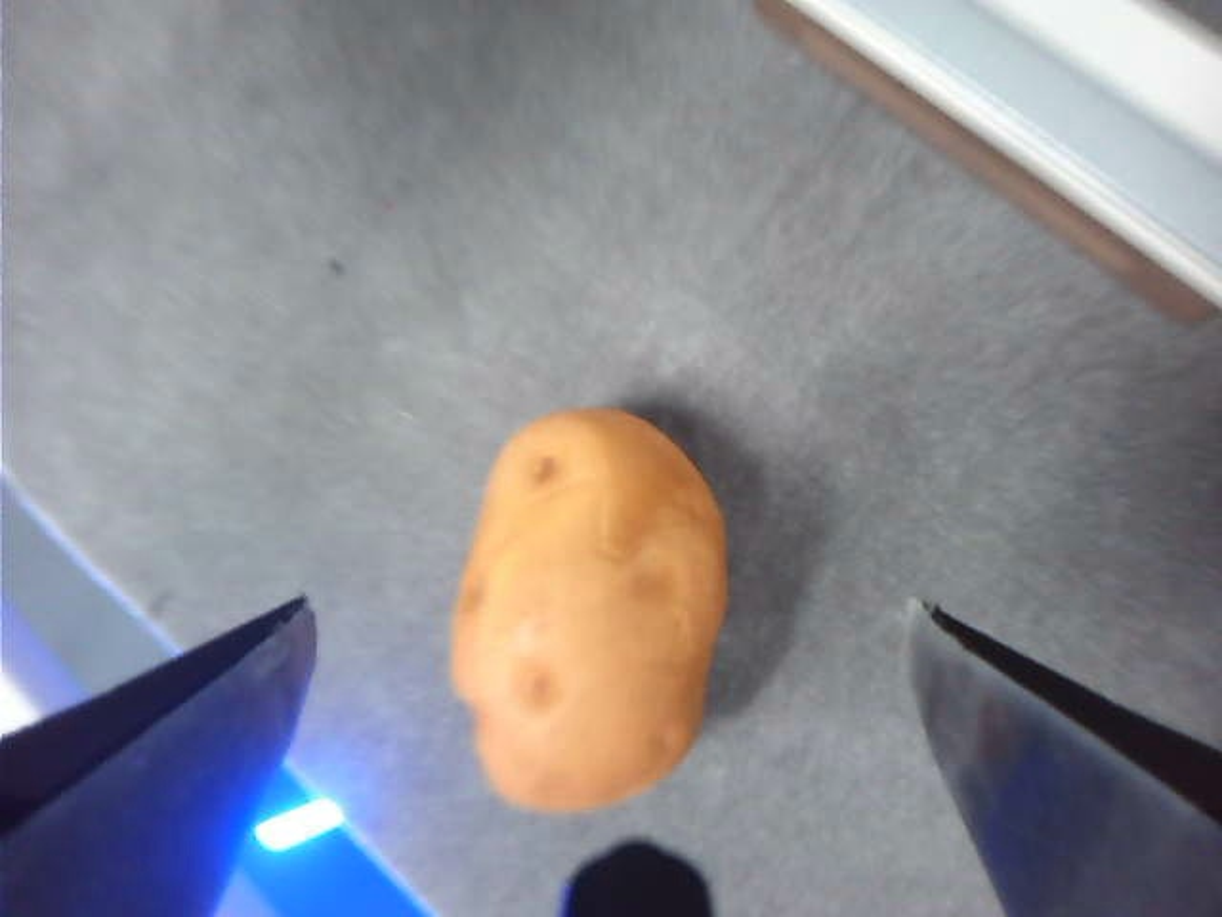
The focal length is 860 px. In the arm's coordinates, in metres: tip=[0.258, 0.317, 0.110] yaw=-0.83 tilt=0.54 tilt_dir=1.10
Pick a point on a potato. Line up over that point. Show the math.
Potato: pixel (589, 608)
Going straight down, the gripper lands at: (671, 607)
Offset right in the image ~ -0.016 m
Offset up in the image ~ 0.000 m
Image right, in the arm's axes = (cos(yaw), sin(yaw)) = (cos(-0.83), sin(-0.83)) = (0.675, -0.738)
Image up, in the arm's axes = (-sin(yaw), cos(yaw)) = (0.738, 0.675)
Move = offset right * image right + offset up * image up = -0.016 * (0.675, -0.738) + 0.000 * (0.738, 0.675) = (-0.011, 0.012) m
Goal = tip + move = (0.258, 0.317) + (-0.011, 0.012) = (0.247, 0.329) m
Distance to move = sqrt((-0.011)**2 + 0.012**2) = 0.016 m
Lined up already (within 0.02 m)? 0.016 < 0.02, so yes
